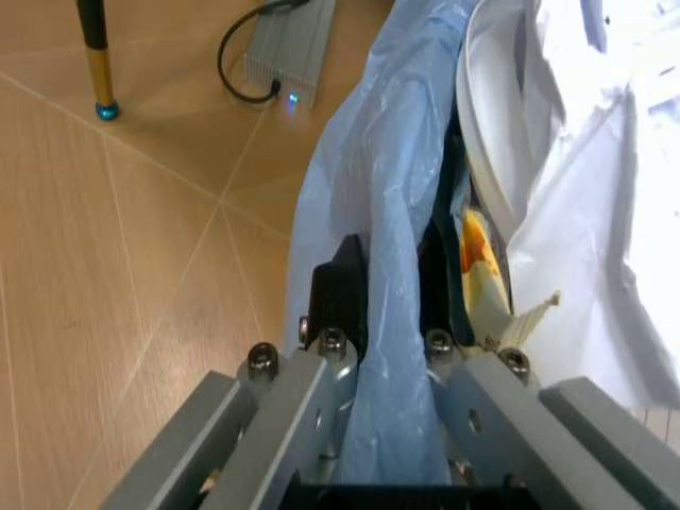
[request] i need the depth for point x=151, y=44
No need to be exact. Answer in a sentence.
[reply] The distance from the camera to point x=151, y=44 comes out to 616 millimeters.
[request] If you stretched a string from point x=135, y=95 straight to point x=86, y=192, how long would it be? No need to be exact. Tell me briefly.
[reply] The distance separating point x=135, y=95 and point x=86, y=192 is roughly 155 millimeters.
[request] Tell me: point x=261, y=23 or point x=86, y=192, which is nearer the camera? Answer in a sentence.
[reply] Checking point x=261, y=23 against point x=86, y=192, the one with less depth is point x=86, y=192.
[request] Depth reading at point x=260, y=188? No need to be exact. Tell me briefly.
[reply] Point x=260, y=188 is at a depth of 579 millimeters.
